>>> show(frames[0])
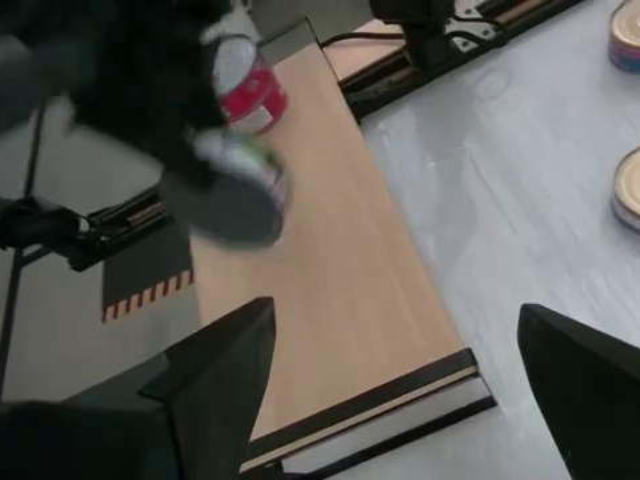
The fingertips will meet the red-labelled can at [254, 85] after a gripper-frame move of 0.114 metres to the left, 0.051 metres up and 0.346 metres forward.
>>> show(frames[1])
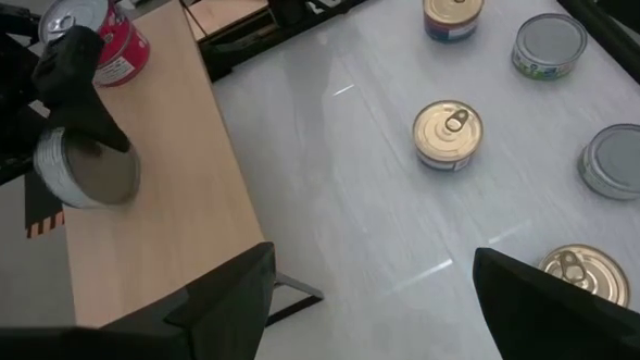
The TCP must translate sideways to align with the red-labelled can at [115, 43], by 0.265 metres to the left.
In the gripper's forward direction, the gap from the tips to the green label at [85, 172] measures 0.197 metres.
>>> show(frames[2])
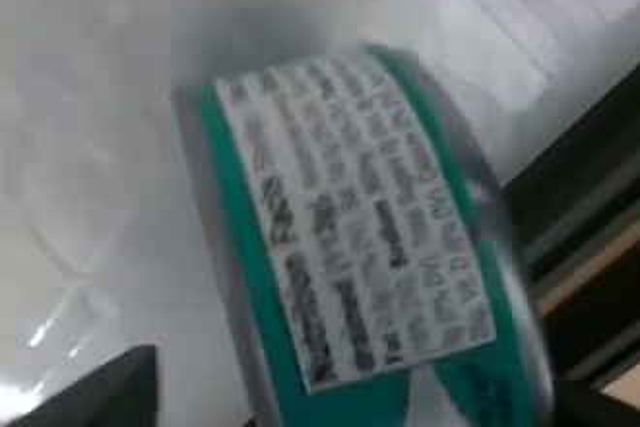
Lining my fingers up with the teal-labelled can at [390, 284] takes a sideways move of 0.004 metres to the right.
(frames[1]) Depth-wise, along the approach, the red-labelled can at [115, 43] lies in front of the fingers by 0.325 metres.
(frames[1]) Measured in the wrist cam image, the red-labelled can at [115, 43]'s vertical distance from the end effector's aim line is 0.080 metres up.
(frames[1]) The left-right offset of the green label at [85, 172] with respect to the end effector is 0.238 metres to the left.
